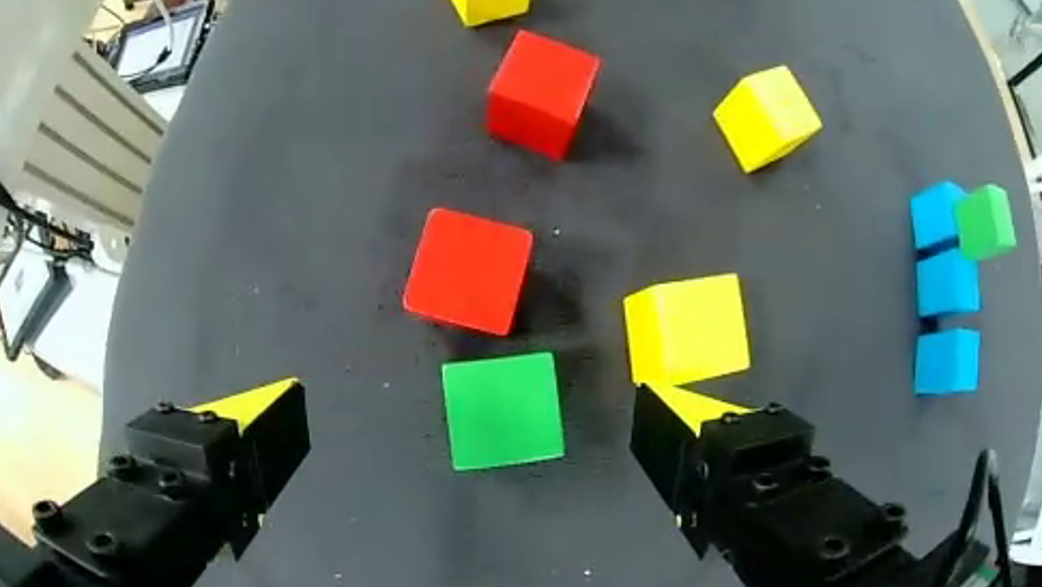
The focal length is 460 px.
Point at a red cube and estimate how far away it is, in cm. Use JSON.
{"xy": [469, 271], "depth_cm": 12.1}
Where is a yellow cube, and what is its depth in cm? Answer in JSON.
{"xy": [686, 327], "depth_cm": 11.8}
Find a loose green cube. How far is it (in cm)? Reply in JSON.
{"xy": [503, 411], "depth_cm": 11.1}
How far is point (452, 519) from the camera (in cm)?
12.8
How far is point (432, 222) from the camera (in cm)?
12.4
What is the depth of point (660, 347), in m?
0.12
